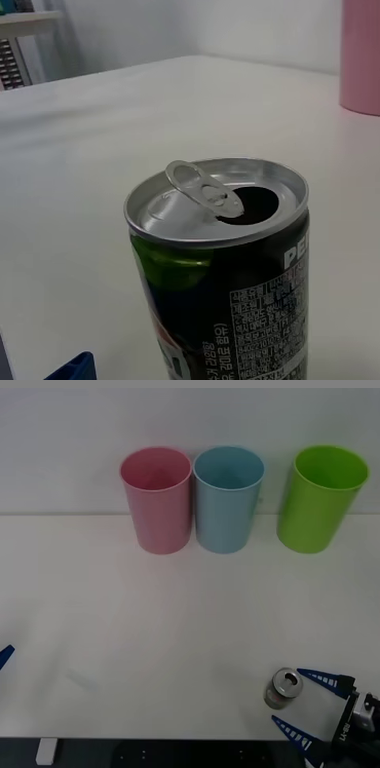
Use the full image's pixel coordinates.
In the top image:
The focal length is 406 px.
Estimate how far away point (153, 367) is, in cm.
19.5
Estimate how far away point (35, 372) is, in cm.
19.8
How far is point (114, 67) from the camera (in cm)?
152.1
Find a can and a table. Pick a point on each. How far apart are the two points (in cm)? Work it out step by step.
Can: at (218, 308), depth ≈ 10.4 cm
Table: at (123, 130), depth ≈ 53.5 cm
Gap in the image plane ≈ 22.7 cm
Depth gap = 53.5 − 10.4 = 43.1 cm
Distance = √(gap in the image plane² + depth gap²) = √(22.7² + 43.1²) = 48.7 cm
